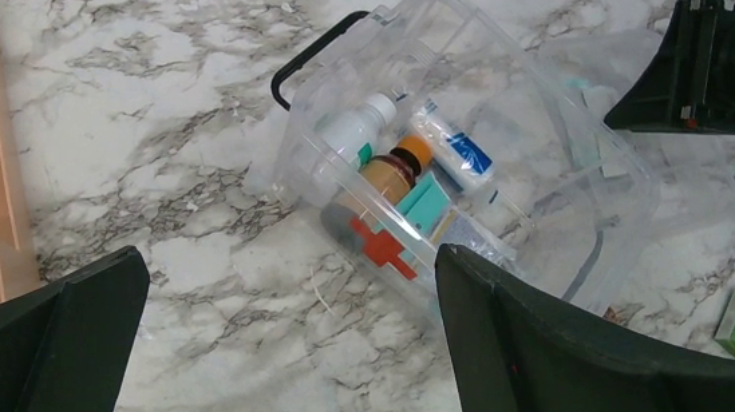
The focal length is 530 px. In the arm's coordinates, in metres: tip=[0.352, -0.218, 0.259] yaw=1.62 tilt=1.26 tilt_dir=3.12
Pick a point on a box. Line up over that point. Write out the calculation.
Box: at (384, 248)
Spot straight below the gripper: (229, 341)
Error right in the image ≈ 0.092 m
Error up in the image ≈ 0.055 m
Image right, in the arm's axes = (cos(yaw), sin(yaw)) = (cos(1.62), sin(1.62)) = (-0.049, 0.999)
Image up, in the arm's axes = (-sin(yaw), cos(yaw)) = (-0.999, -0.049)
Move = error right × image right + error up × image up = 0.092 × (-0.049, 0.999) + 0.055 × (-0.999, -0.049) = (-0.059, 0.089) m
Goal = tip + move = (0.352, -0.218) + (-0.059, 0.089) = (0.293, -0.129) m
Length of the move = √((-0.059)² + 0.089²) = 0.107 m
Lined up before the move (within 0.02 m)? 0.107 ≥ 0.02, so no
